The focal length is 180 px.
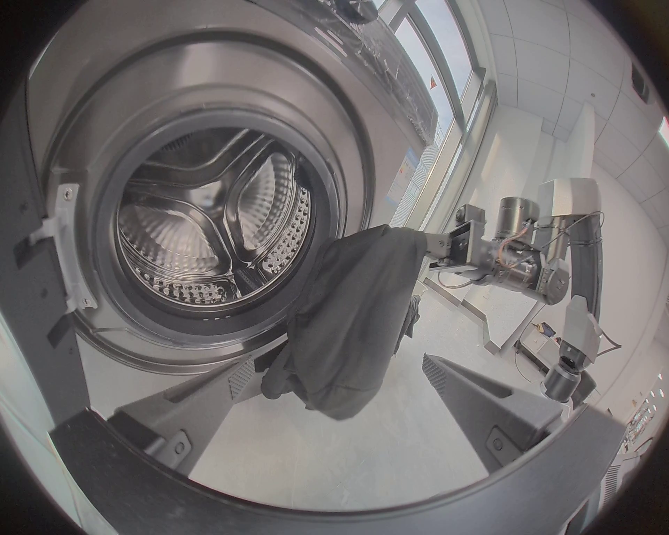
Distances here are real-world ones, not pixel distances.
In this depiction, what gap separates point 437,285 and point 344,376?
245.1 cm

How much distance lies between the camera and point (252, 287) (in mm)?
438

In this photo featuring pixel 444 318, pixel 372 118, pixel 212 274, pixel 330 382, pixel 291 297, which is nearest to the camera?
pixel 372 118

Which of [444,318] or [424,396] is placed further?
[444,318]

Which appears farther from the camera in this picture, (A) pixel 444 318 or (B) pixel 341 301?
(A) pixel 444 318

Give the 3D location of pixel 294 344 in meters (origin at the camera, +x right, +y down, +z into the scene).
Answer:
(-0.059, 0.114, 0.253)

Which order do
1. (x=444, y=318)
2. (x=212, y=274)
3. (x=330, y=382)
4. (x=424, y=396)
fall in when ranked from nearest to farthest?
(x=330, y=382) < (x=212, y=274) < (x=424, y=396) < (x=444, y=318)

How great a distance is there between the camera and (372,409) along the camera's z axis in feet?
1.797

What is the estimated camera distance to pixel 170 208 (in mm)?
318

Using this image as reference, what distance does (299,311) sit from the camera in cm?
25.0

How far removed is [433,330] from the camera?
50.49 inches

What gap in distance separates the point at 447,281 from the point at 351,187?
2444 millimetres

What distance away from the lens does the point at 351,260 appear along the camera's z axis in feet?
0.735

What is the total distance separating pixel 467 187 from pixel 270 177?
97.35 inches

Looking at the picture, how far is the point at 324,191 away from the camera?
23.7cm

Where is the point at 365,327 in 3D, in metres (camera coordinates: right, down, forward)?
(0.043, 0.083, 0.240)

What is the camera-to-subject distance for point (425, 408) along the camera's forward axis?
60.2 centimetres

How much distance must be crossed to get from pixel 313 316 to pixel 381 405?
599mm

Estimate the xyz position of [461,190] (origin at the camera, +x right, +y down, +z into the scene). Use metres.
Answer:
(1.533, -0.937, 1.783)

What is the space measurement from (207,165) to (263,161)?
147mm

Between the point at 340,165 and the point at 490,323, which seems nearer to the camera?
the point at 340,165

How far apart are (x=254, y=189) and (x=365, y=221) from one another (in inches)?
12.90

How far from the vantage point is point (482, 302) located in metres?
2.079
